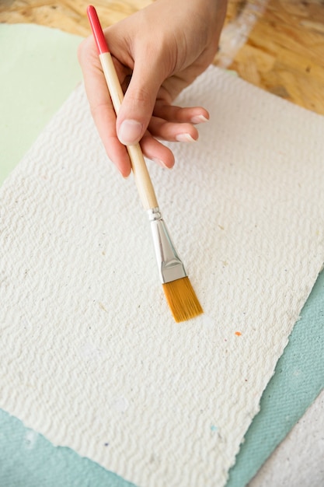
Prompt: Camera-to-paintbrush seen at column 148, row 197 range? A rough figure will do. Use a full sentence.
Response: Looking through the camera, the paintbrush seen at column 148, row 197 is about 363 millimeters away.

Prompt: how long the red handle tip seen at column 97, row 30 is? A rough figure will do. Use a full sentence.
Response: A ruler laid along the red handle tip seen at column 97, row 30 would read about 28 millimeters.

Prompt: What's the actual width across the red handle tip seen at column 97, row 30? A rough figure will do. Use a full sentence.
Response: The estimated width of the red handle tip seen at column 97, row 30 is 6 millimeters.

Prompt: Looking at this photo, what's the depth of the red handle tip seen at column 97, row 30? A rough figure will do. Use a full sentence.
Response: The camera is separated from the red handle tip seen at column 97, row 30 by 386 millimeters.

Prompt: How long do you think the paintbrush seen at column 148, row 197 is? A rough figure will do. Use a full sentence.
Response: The length of the paintbrush seen at column 148, row 197 is about 180 millimeters.

Prompt: How long do you think the metal ferrule seen at column 165, row 249 is? A rough figure will do. Use a full sentence.
Response: Measured along its longest side, the metal ferrule seen at column 165, row 249 is about 41 millimeters.

Prompt: the depth at the metal ferrule seen at column 165, row 249? A rough figure will do. Use a full sentence.
Response: From the lens, the metal ferrule seen at column 165, row 249 is about 368 millimeters away.

